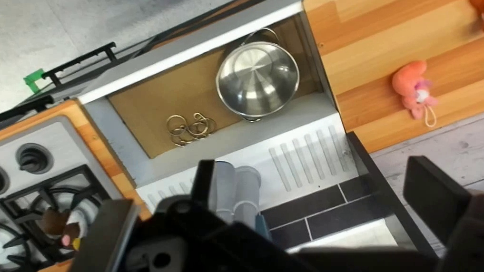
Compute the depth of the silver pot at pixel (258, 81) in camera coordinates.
Approximately 20.9in
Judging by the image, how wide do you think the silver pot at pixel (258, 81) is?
Approximately 4.7in
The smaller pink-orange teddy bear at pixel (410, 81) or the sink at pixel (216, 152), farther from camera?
The sink
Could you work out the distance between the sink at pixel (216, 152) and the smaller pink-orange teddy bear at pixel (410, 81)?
Approximately 11.3in
